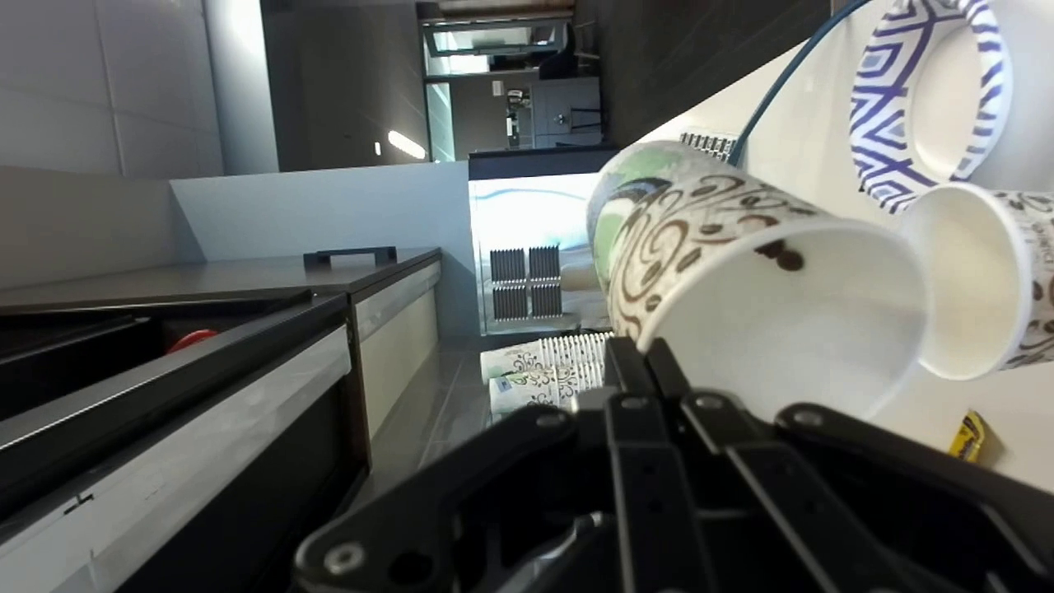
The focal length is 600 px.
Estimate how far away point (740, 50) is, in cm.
330.1
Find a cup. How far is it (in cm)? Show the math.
Location: (978, 231)
Edges: (976, 186), (976, 377)
Apparent size = 377 - 186 = 191 px
Physical size ≈ 8.3 cm
Depth = focal length · physical size / apparent size = 600 · 8.3 / 191 = 26.1 cm
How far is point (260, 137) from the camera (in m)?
3.34
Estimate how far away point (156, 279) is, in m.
1.56
